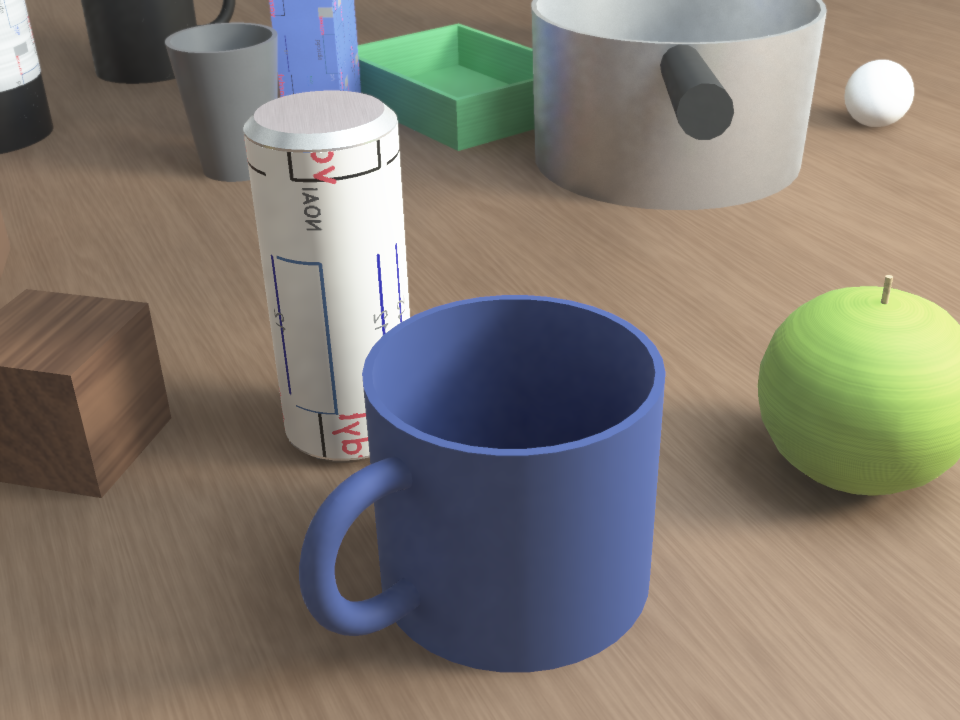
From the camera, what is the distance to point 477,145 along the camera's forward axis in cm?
72.8

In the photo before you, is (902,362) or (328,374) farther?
(328,374)

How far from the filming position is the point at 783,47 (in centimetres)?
59.6

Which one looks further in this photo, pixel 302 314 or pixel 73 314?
pixel 73 314

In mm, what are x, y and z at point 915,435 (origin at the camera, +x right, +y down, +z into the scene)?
(145, 25, 370)

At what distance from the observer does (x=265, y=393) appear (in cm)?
47.9

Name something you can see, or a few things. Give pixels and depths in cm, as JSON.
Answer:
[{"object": "cube", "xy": [76, 390], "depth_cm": 39.6}, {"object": "ball", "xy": [879, 93], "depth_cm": 71.2}]

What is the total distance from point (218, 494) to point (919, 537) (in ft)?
0.83

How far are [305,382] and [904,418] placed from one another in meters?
0.21

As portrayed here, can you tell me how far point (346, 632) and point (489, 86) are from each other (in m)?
0.57

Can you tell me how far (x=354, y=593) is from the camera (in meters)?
0.37

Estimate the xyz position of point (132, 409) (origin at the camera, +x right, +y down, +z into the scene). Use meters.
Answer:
(-0.135, 0.019, 0.434)

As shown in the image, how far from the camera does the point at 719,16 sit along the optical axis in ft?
2.38

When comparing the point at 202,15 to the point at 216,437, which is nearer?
the point at 216,437

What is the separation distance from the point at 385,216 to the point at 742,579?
174 mm

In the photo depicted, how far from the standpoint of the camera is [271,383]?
486 millimetres

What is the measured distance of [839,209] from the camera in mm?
629

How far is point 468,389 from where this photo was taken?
38.9 cm
